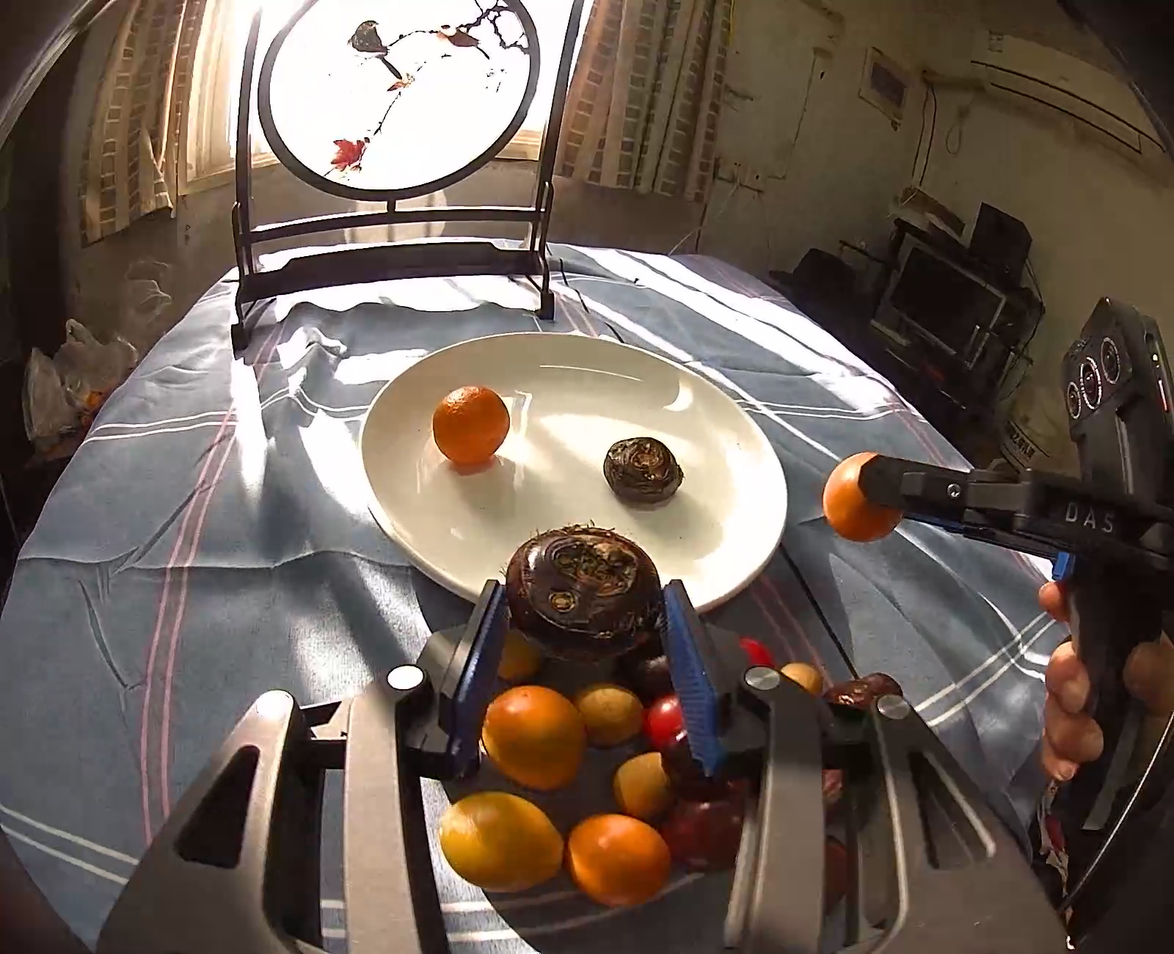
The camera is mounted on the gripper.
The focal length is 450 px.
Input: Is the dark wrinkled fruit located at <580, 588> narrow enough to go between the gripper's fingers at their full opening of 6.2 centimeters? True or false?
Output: True
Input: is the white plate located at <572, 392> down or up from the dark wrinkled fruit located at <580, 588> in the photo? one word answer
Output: Up
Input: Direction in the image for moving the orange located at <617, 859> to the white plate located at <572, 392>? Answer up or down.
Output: Up
